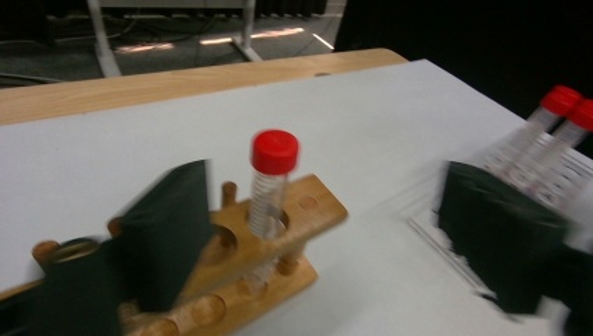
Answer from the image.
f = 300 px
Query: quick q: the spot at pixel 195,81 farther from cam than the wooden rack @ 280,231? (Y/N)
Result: Y
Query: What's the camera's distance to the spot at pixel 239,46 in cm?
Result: About 181.1 cm from the camera.
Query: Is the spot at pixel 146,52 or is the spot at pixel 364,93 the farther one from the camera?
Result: My answer is the spot at pixel 146,52.
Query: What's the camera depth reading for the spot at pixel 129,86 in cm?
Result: Looks like 38.7 cm.
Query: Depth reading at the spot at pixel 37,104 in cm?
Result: Maybe 33.0 cm.
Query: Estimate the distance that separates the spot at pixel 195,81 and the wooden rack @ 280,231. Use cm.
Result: Straight line: 33.8 cm.
